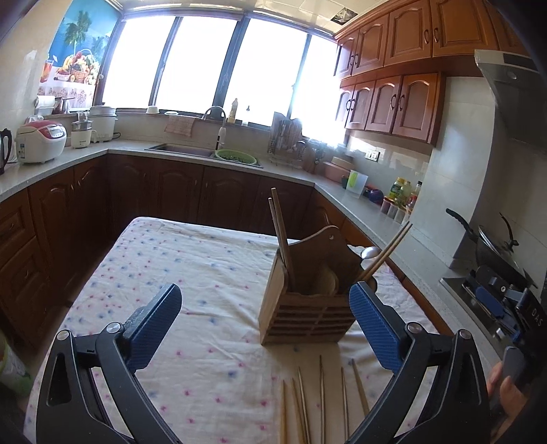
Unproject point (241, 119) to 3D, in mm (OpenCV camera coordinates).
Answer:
(-189, -916, 1671)

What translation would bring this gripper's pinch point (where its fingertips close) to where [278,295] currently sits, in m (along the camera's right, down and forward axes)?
(0.018, 0.051, 0.115)

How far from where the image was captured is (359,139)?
177.4 centimetres

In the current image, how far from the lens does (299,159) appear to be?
165.3 cm

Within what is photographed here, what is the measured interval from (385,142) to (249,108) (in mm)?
1150

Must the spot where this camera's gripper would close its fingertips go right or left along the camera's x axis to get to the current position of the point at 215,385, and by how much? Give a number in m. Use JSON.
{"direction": "left", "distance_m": 0.060}

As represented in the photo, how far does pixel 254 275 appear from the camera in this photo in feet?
1.439

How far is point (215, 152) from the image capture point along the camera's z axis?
1402mm

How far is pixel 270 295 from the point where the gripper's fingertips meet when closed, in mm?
165

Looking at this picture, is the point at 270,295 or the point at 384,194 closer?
the point at 270,295

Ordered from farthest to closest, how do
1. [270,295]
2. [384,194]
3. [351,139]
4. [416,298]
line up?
[351,139] > [384,194] > [416,298] > [270,295]

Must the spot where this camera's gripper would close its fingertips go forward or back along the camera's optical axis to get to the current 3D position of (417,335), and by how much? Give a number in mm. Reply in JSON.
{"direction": "back", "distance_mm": 74}

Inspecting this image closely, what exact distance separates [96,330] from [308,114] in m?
2.119

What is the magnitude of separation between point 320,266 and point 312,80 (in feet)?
6.705

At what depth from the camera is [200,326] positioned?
0.288 meters

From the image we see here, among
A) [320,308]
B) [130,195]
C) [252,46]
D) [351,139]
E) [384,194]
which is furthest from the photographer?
[351,139]

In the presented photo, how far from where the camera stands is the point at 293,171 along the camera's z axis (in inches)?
58.74

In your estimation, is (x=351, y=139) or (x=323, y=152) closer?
(x=323, y=152)

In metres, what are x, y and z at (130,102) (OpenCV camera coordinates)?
(-1.292, -1.185, 1.499)

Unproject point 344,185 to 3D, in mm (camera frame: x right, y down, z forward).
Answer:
(587, -282, 1442)

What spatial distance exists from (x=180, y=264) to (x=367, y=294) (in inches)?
15.26

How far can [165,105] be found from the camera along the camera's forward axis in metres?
1.603

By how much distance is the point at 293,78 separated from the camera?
5.393 feet

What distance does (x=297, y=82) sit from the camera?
5.430 feet

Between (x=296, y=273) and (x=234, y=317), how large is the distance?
0.130 metres

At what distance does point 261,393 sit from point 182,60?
7.446ft

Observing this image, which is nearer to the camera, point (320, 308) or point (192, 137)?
point (320, 308)
